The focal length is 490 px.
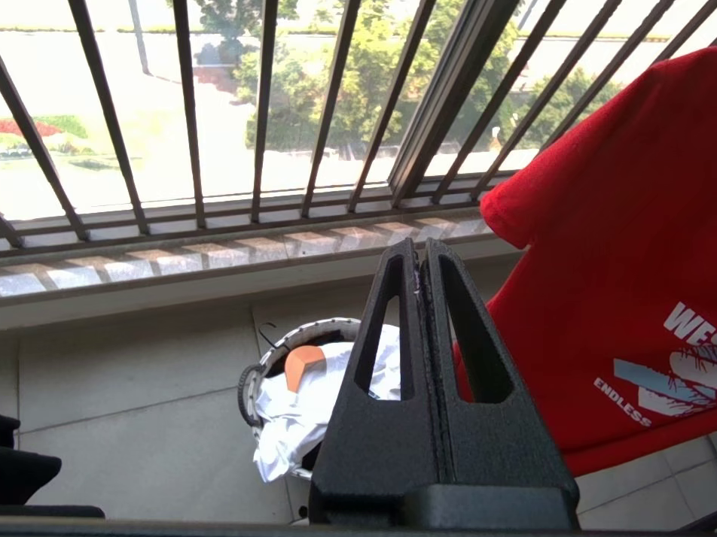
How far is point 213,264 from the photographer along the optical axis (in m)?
1.15

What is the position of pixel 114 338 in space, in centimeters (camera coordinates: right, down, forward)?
(-64.1, 18.5, 129.9)

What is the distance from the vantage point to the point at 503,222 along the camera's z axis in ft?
1.32

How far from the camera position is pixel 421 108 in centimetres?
112.4

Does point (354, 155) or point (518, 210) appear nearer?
point (518, 210)

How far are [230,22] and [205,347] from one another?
87.1cm

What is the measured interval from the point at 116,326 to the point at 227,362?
1.002 ft

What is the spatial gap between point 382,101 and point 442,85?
14.4 centimetres

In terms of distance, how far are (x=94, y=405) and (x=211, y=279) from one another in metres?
0.44

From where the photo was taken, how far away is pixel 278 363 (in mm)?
1113

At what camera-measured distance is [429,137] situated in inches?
44.77

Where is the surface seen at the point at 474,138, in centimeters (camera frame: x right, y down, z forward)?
(28.4, -32.1, 119.9)

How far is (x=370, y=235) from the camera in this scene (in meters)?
1.29

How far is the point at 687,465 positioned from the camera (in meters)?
1.56

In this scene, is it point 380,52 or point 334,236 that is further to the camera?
point 334,236

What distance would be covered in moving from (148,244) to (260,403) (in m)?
0.46

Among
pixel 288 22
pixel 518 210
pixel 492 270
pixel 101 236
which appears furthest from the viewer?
pixel 492 270

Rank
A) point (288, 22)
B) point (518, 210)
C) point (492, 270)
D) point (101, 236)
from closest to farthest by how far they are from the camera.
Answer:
point (518, 210) → point (288, 22) → point (101, 236) → point (492, 270)

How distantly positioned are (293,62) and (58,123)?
41.6cm

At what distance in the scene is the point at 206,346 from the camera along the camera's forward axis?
1.35m

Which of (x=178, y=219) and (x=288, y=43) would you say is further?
(x=178, y=219)

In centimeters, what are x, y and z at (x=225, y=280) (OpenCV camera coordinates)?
(-32.4, 2.7, 120.2)

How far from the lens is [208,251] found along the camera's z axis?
117.0 cm
